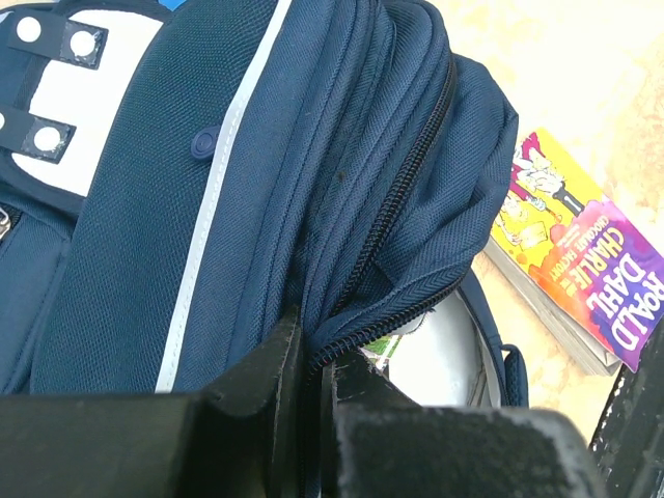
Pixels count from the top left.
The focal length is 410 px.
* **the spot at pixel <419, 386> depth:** 319 mm
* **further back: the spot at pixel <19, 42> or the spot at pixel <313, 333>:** The spot at pixel <19, 42>
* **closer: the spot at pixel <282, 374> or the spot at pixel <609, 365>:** The spot at pixel <282, 374>
